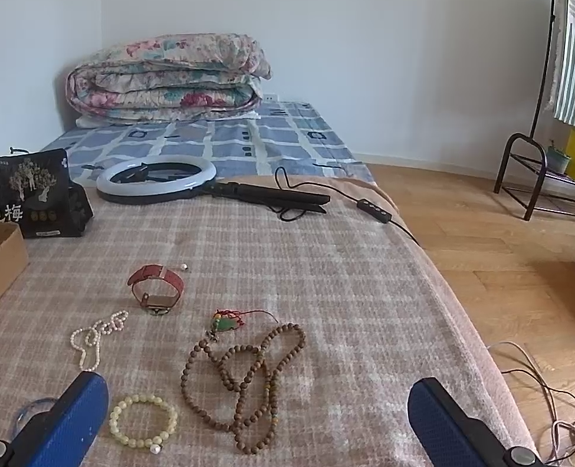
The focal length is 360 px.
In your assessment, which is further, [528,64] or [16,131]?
[528,64]

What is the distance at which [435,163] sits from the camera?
1.961m

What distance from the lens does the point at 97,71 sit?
42.38 inches

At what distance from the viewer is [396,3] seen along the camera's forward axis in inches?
58.73

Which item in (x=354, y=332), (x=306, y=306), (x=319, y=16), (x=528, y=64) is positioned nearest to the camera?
(x=354, y=332)

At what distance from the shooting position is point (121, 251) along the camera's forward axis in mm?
492

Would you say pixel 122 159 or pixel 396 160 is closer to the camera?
pixel 122 159

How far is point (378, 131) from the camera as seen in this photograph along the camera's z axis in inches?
72.69

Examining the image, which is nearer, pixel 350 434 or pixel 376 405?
pixel 350 434

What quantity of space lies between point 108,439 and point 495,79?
2.255 m

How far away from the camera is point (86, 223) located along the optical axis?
0.553m

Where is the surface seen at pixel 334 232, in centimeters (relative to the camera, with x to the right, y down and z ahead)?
(7.5, -0.3, 58.2)

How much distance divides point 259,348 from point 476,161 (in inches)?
81.50

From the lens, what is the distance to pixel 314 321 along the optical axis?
403 millimetres

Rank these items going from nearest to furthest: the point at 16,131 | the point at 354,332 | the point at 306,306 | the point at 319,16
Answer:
the point at 354,332, the point at 306,306, the point at 16,131, the point at 319,16

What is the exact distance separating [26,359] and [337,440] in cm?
33.1

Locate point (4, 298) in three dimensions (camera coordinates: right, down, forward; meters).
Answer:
(-0.381, 0.078, 0.375)

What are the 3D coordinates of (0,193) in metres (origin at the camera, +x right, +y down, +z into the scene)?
(-0.478, -0.083, 0.469)

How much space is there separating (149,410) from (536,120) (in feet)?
6.473

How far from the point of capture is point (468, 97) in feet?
5.771

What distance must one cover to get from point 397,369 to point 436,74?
1.807 meters

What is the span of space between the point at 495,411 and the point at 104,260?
526 millimetres

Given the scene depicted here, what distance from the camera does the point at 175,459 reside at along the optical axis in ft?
0.799
